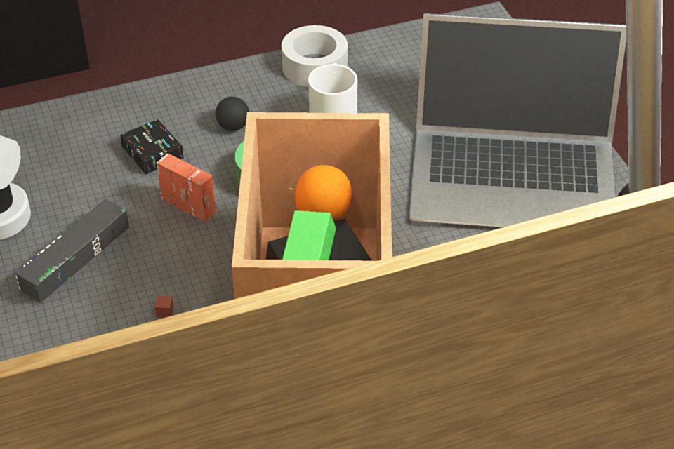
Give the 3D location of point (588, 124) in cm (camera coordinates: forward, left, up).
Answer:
(205.1, -40.7, 16.2)

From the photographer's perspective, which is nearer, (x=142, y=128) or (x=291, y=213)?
(x=291, y=213)

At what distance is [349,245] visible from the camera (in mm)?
1735

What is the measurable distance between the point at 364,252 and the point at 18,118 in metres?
0.726

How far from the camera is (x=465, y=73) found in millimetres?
2033

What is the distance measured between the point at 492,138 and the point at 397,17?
74.36 inches

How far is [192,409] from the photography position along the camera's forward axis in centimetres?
133.3

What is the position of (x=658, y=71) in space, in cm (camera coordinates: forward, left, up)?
(154.9, -39.3, 18.7)

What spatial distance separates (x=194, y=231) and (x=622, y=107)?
1972mm

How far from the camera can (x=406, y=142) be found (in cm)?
207.8

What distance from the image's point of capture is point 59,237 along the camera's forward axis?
73.69 inches

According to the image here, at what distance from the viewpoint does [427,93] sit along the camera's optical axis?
2.054m

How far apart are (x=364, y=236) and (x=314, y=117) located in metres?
0.230

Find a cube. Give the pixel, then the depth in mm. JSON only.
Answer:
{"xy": [163, 306], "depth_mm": 1797}

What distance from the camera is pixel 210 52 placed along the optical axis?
148.32 inches

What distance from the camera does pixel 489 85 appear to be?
203.8 centimetres

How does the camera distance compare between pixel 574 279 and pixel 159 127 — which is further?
pixel 159 127

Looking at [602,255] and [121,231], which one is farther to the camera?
[121,231]
